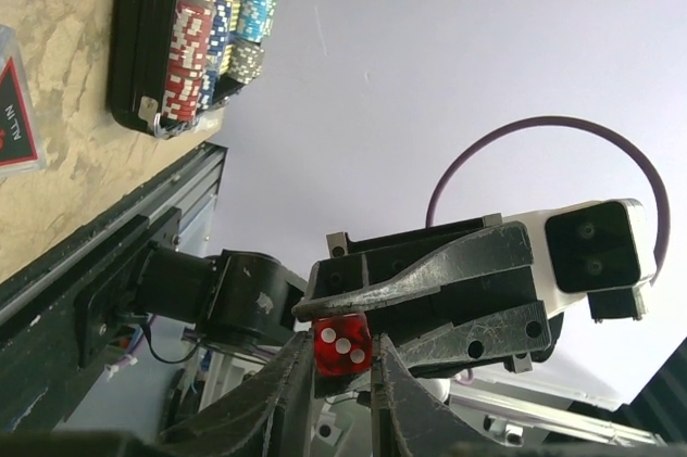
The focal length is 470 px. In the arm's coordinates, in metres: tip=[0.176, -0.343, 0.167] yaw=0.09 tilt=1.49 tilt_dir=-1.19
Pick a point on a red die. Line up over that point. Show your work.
Red die: at (340, 345)
Spot straight below the gripper: (343, 341)
Offset right in the image ≈ 0.000 m
Offset up in the image ≈ 0.004 m
Image right, in the arm's axes = (cos(yaw), sin(yaw)) = (cos(0.09), sin(0.09)) = (0.996, 0.090)
Image up, in the arm's axes = (-sin(yaw), cos(yaw)) = (-0.090, 0.996)
Move = offset right · image right + offset up · image up = 0.000 · (0.996, 0.090) + 0.004 · (-0.090, 0.996) = (0.000, 0.004) m
Goal = tip + move = (0.176, -0.343) + (0.000, 0.004) = (0.176, -0.339) m
Distance to move = √(0.000² + 0.004²) = 0.004 m
Lined up to begin with (within 0.02 m)? 0.004 < 0.02, so yes
